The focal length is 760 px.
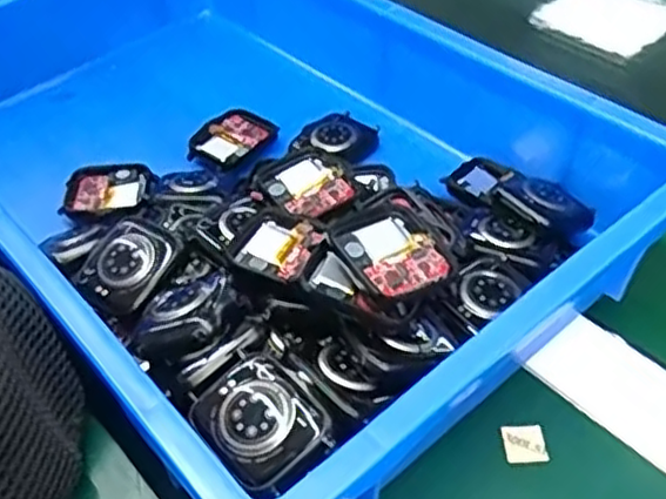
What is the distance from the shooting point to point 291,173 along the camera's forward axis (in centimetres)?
35.1

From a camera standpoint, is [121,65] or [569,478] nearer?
[569,478]

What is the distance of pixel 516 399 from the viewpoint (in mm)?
315

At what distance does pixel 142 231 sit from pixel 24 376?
7.7cm

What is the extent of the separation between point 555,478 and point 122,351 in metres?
0.168

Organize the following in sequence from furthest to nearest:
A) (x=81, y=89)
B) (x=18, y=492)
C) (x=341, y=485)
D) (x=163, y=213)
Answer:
(x=81, y=89) > (x=163, y=213) > (x=18, y=492) > (x=341, y=485)

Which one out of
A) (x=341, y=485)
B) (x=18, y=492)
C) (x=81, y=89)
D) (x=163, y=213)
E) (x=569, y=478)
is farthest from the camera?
(x=81, y=89)

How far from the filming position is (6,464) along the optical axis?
9.99 inches

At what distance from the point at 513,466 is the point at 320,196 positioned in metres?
0.137

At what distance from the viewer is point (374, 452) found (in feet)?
0.763

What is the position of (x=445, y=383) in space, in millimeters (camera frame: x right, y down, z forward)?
(36, 43, 249)

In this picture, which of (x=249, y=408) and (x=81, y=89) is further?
(x=81, y=89)

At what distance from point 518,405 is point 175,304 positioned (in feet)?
0.472

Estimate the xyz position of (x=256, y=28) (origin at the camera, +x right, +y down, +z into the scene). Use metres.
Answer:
(-0.055, -0.159, 0.552)

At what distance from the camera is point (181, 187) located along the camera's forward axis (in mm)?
380

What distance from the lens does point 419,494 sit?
0.286m

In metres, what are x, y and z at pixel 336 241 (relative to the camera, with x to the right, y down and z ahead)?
(0.001, -0.003, 0.287)

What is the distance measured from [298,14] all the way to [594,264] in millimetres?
331

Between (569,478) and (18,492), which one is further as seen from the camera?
(569,478)

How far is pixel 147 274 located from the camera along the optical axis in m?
0.305

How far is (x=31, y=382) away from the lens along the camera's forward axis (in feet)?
0.909

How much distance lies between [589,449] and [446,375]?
3.57 inches

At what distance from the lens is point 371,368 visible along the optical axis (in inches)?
10.54
